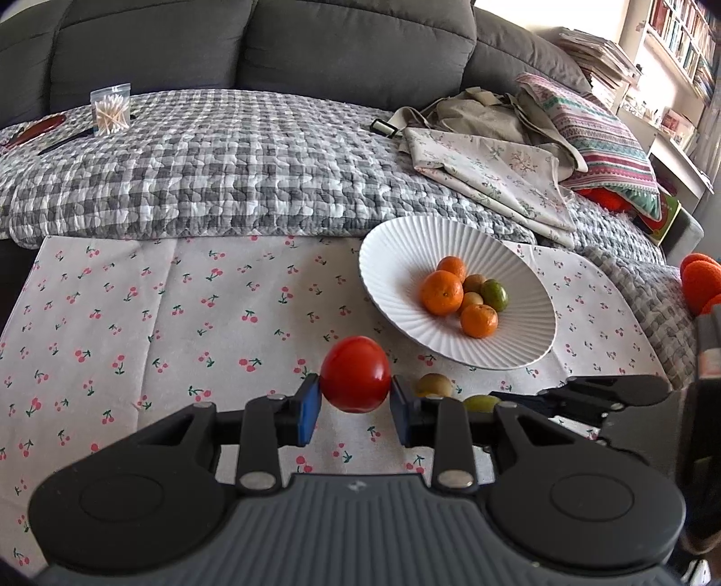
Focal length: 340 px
Q1. Estimate the distance between the camera and the surface at (188, 277). Give it in cm. Leave out the unit.
A1. 29.9

Q2. What's the z-distance of the sofa at (271, 45) from the camera? Give it in cm. Leave out the unit.
A2. 61.3

Q3. Say how far the bench at (180, 316) is from the sofa at (271, 45). Give it in cm. Leave out the unit.
A3. 72.2

Q4. What's the range from the camera to the bench at (180, 316)? Give it in cm. Leave out the unit.
A4. 26.9

Q5. Please compute the straight-line distance between the surface at (299, 141) and the surface at (134, 322). Give it in cm. Leave out the unit.
A5. 31.8

Q6. Checking: how far is the surface at (574, 387) from the surface at (188, 277)? Give it in cm. Leave out the unit.
A6. 35.1

Q7. What's the camera depth reading for the surface at (299, 141)? Give it in cm. Leave out the unit.
A7. 42.1

Q8. So which is further, the surface at (574, 387) or the surface at (433, 269)?
A8. surface at (433, 269)

